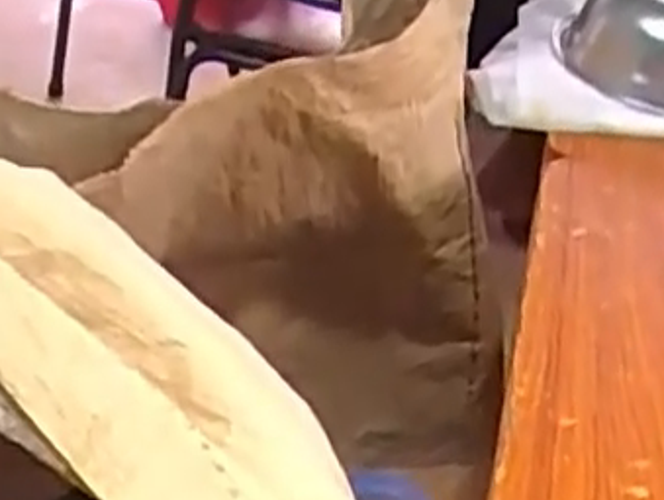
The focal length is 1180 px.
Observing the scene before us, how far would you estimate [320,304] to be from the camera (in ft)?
2.839

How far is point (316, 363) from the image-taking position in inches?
35.93

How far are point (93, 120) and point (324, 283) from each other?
0.753 ft

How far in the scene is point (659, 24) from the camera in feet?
2.569

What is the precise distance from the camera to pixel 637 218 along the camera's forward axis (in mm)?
677

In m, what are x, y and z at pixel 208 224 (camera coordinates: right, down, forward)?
(-0.084, -0.017, 0.822)

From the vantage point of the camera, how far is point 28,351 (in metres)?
0.361

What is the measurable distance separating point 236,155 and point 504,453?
0.945ft

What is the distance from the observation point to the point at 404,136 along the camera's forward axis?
72.1 centimetres

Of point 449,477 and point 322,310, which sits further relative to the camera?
point 449,477

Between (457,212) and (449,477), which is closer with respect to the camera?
(457,212)

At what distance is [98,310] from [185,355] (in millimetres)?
33

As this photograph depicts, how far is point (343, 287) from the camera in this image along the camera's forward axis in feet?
2.762

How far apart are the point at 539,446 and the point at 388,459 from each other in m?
0.448

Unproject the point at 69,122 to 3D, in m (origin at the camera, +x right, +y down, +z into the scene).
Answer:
(-0.146, -0.071, 0.678)

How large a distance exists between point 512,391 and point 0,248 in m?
0.250

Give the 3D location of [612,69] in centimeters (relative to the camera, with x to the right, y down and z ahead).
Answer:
(19.9, -12.8, 83.0)

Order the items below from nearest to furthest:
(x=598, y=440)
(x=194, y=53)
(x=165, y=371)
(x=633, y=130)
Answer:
(x=165, y=371)
(x=598, y=440)
(x=633, y=130)
(x=194, y=53)

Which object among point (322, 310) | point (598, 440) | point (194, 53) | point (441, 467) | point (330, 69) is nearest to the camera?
point (598, 440)

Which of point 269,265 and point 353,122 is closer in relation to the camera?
point 353,122

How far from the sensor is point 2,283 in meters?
0.393

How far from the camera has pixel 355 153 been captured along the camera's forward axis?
28.48 inches

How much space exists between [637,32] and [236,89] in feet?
0.973
